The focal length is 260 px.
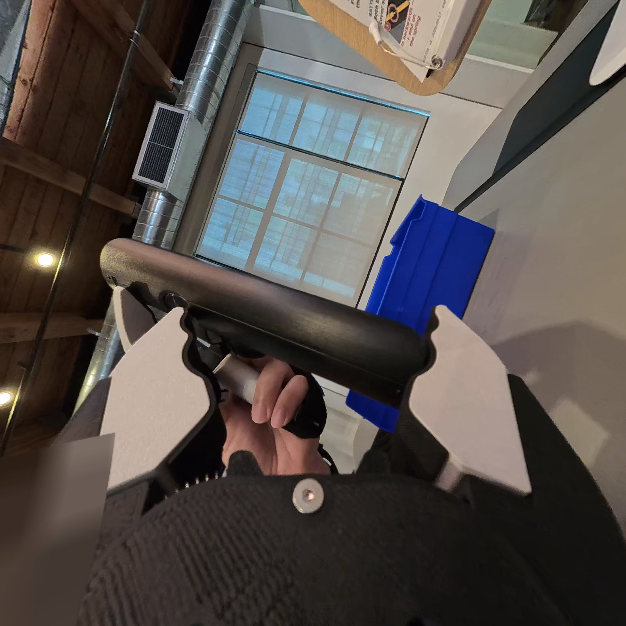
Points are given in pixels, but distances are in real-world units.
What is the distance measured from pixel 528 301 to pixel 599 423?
0.12m

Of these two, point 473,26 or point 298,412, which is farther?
point 473,26

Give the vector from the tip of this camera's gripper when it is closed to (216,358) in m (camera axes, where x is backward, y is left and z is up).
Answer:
(-0.076, 0.080, -0.044)

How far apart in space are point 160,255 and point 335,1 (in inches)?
13.99

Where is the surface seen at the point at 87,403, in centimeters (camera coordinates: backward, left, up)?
(-7.3, 6.3, -2.5)

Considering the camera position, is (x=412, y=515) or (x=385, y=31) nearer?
(x=412, y=515)

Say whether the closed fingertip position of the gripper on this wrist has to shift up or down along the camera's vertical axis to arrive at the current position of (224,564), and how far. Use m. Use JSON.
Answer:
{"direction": "down", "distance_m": 0.047}

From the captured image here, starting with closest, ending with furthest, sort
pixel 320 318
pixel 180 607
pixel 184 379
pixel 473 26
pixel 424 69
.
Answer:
1. pixel 180 607
2. pixel 184 379
3. pixel 320 318
4. pixel 473 26
5. pixel 424 69

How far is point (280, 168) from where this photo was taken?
9.988 ft

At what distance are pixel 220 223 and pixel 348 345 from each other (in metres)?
3.41

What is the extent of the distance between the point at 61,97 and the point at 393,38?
9.725 feet

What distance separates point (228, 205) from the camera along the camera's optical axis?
3.12m

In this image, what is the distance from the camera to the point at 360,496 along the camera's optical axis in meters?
0.05

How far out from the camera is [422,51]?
0.26 m

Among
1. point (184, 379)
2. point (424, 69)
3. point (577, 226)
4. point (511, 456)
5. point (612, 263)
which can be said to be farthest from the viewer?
point (424, 69)

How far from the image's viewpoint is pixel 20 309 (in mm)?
2248

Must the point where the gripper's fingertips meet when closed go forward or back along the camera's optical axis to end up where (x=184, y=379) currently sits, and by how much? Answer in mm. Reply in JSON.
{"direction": "back", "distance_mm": 64}

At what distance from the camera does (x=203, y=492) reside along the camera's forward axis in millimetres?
51

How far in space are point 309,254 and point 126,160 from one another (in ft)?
6.72

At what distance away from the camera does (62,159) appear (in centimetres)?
212.4

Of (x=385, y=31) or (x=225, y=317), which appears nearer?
(x=225, y=317)

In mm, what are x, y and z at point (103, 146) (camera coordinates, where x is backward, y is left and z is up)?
(-1964, 1569, 1242)

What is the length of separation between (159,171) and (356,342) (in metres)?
2.77

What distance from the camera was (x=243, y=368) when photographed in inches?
7.85

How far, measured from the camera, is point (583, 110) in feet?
0.79

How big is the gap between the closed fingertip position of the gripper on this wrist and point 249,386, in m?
0.09

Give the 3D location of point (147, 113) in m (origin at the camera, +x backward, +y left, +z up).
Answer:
(-2.656, 1.673, 2.013)
